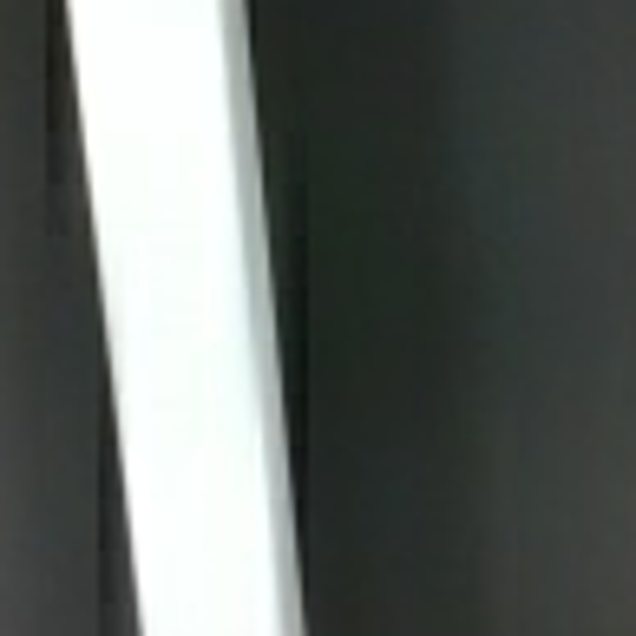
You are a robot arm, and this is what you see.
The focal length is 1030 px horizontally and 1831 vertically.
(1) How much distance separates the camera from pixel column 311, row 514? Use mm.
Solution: Approx. 183 millimetres
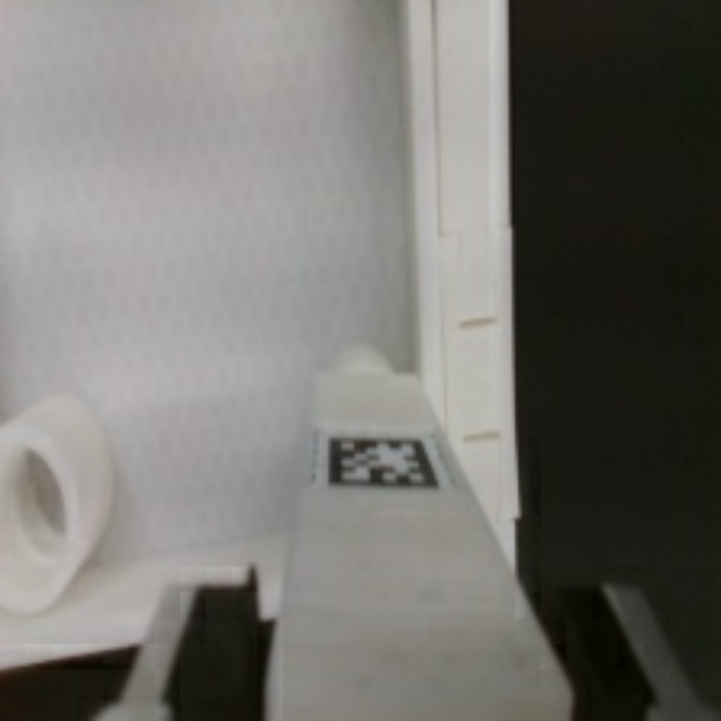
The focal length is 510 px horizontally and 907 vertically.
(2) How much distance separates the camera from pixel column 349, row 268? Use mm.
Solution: Approx. 177 millimetres
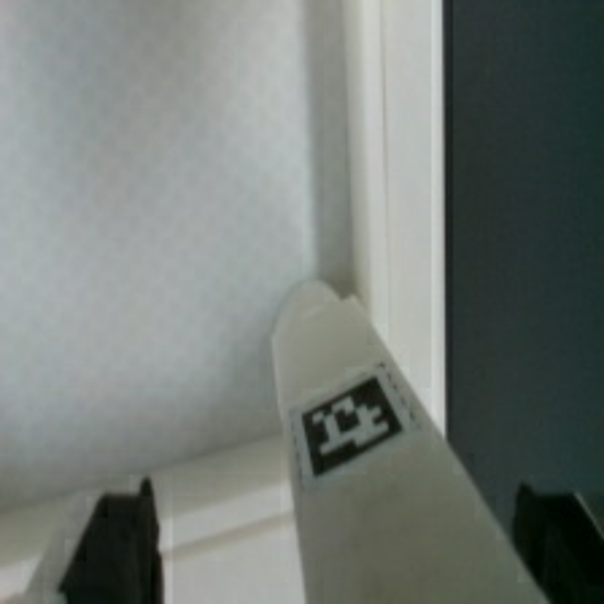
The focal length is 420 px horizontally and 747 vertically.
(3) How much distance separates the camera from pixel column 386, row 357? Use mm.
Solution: Approx. 117 millimetres
